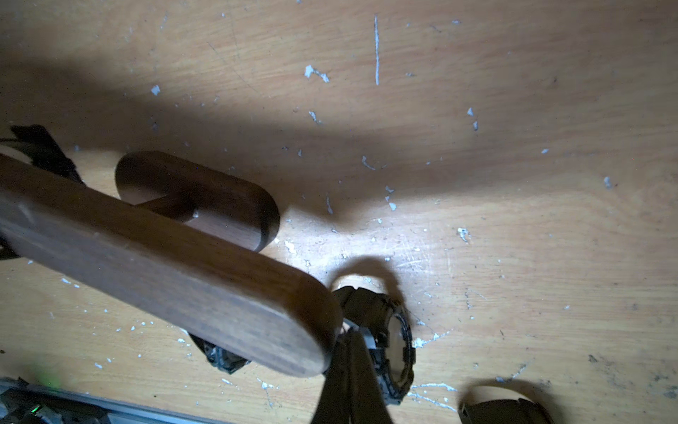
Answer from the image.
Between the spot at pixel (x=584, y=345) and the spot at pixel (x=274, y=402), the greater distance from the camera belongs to the spot at pixel (x=274, y=402).
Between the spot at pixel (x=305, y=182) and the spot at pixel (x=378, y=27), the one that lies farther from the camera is the spot at pixel (x=305, y=182).
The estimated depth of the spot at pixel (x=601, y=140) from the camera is 0.121 m.
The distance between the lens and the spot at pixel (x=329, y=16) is 0.134 m.
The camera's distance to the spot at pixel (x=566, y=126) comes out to 0.123 m.
